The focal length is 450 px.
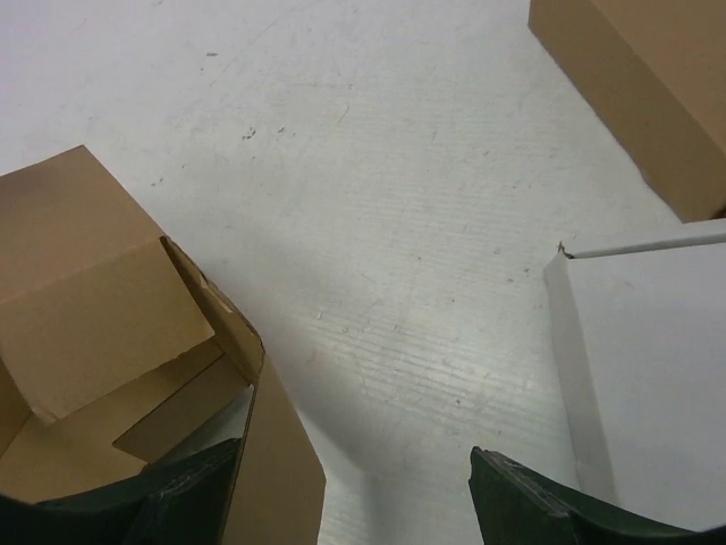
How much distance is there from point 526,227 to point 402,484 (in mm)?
137

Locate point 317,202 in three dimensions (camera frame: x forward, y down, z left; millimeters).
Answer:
(269, -41, 26)

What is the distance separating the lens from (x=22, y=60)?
1.462 feet

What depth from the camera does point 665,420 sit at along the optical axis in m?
0.15

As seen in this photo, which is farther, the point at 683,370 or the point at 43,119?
the point at 43,119

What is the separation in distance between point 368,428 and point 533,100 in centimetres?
20.1

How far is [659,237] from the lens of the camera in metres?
0.18

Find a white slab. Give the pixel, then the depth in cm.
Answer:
(646, 375), 16.1 cm

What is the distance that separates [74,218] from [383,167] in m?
0.16

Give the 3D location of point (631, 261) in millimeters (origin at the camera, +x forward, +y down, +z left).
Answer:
(176, -4, -108)

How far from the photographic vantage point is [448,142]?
25.9 centimetres

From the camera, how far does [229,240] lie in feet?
0.91

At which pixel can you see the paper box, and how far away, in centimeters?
(92, 307), 14.8 centimeters

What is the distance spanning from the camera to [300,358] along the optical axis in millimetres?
234

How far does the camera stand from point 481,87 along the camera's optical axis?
0.27 m

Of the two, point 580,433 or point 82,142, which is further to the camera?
point 82,142

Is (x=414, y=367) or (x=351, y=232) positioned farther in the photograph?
(x=351, y=232)

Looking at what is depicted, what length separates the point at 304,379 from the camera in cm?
22.9

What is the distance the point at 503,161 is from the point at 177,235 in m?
0.21
